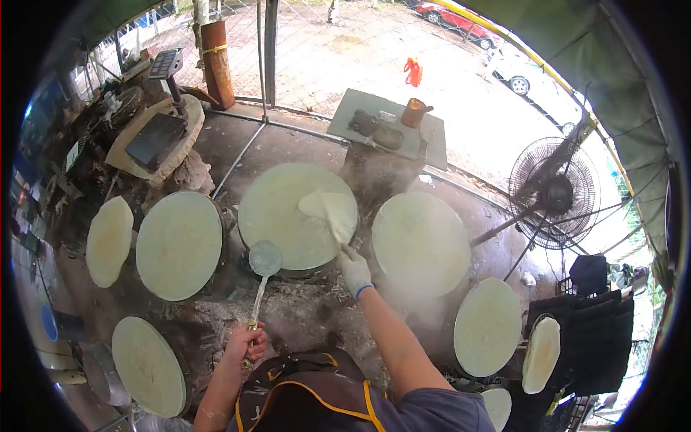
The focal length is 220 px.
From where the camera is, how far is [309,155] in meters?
1.805

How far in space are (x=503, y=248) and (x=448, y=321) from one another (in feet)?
5.622

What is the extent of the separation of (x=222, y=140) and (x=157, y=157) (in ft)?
3.778

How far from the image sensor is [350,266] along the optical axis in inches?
22.78

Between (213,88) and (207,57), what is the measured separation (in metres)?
0.424

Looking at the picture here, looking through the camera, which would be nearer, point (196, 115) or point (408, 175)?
point (408, 175)

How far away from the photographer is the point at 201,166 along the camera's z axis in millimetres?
1208

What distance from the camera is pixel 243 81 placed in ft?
7.678

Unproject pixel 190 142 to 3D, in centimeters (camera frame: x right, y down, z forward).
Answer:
(-82.1, -40.1, 88.9)

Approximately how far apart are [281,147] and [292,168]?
1277 millimetres

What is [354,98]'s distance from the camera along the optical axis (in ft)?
2.811

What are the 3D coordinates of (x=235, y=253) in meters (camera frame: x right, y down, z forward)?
(-0.443, 0.134, 0.793)

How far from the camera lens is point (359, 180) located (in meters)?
0.997

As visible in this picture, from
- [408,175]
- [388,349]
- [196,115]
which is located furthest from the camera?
[196,115]

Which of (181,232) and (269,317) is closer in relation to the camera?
(181,232)

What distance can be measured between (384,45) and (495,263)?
2207 millimetres

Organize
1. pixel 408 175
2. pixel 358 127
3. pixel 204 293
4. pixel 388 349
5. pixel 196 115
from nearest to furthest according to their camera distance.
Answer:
pixel 388 349
pixel 204 293
pixel 358 127
pixel 408 175
pixel 196 115

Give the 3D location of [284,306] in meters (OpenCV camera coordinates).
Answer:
(-0.406, 0.560, 1.300)

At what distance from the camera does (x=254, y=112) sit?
206.2 cm

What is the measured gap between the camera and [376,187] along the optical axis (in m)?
0.964

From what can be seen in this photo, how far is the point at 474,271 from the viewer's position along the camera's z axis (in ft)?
5.319

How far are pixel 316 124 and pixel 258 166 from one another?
0.714 meters

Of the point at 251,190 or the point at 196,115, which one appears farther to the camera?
the point at 196,115
